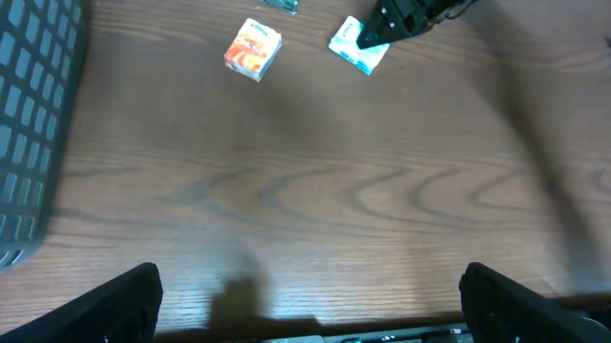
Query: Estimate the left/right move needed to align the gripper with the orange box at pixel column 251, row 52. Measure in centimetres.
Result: Left by 8 cm.
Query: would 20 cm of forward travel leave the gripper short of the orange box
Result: Yes.
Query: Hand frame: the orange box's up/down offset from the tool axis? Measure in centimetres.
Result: Up by 3 cm.
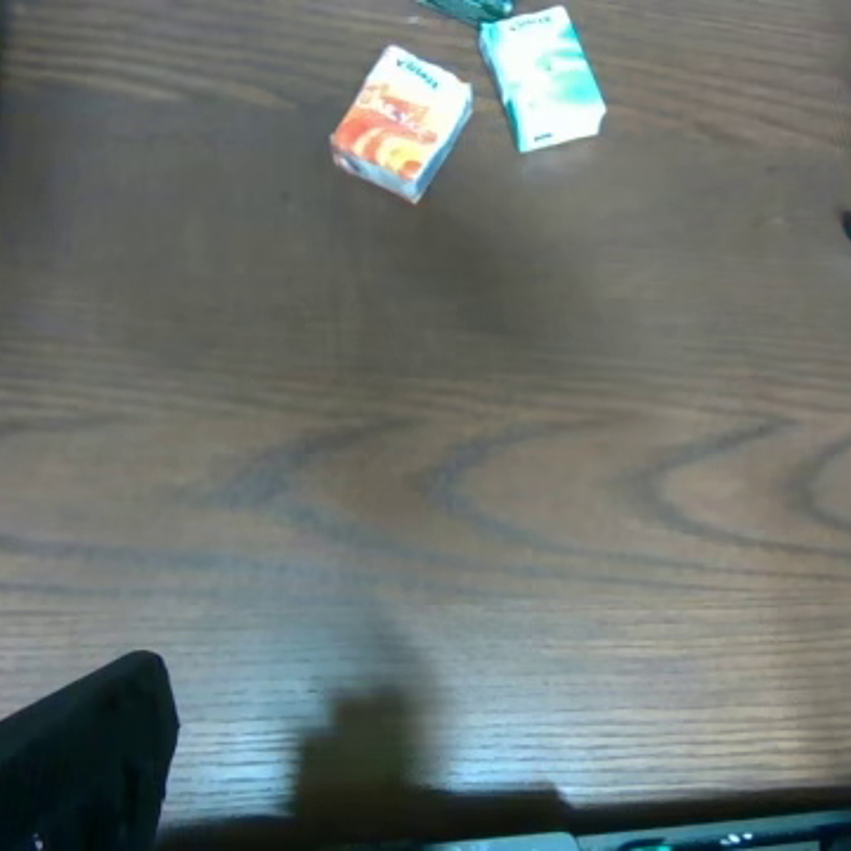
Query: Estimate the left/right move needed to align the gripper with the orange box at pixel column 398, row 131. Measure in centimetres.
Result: Left by 8 cm.
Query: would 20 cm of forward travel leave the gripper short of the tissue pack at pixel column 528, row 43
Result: Yes.
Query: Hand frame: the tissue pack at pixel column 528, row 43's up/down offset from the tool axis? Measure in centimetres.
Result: Up by 8 cm.
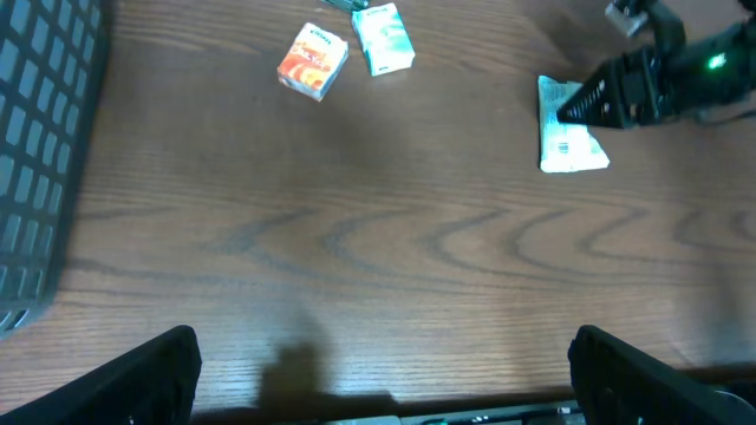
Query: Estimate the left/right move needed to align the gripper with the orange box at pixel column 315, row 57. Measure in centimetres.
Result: Left by 7 cm.
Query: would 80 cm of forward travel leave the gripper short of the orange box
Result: No.
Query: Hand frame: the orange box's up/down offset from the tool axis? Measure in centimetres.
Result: Up by 4 cm.
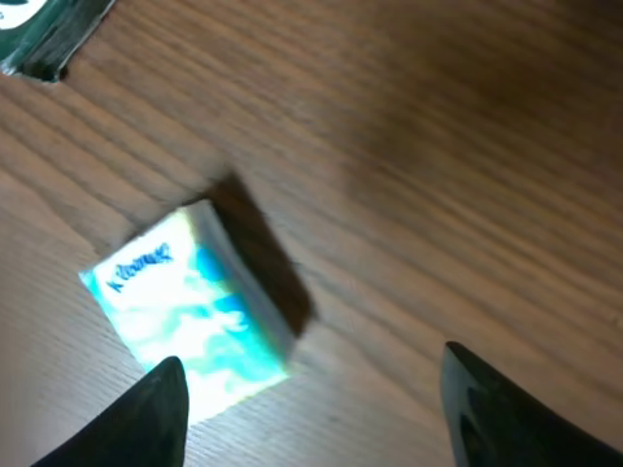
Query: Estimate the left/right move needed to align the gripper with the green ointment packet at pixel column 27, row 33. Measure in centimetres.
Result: Left by 10 cm.
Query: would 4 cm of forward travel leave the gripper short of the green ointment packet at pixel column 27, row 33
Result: Yes.
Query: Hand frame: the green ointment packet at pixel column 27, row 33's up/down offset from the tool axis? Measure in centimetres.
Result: Up by 7 cm.
